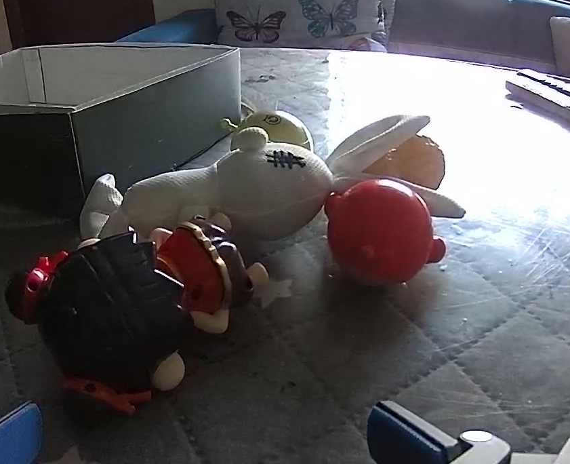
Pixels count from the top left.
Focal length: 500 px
Query: Are the camera and pixel <185, 124> separated by more than 80 centimetres? Yes or no?
Result: no
Query: Can you measure the white plush rabbit located at <245, 186> to pixel <108, 262>? Roughly is fine. Spell it out.
Result: nine centimetres
Query: Checking: how far is the red round toy from my camera right now? Roughly is fine. Spell it out.
Result: twenty-one centimetres
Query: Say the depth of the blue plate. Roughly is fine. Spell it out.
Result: not in the image
Query: Along the viewing direction, how far away is the open dark cardboard box located at <69, 119>? Roughly is fine. Spell it out.
Result: twenty-five centimetres
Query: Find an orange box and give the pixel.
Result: not in frame
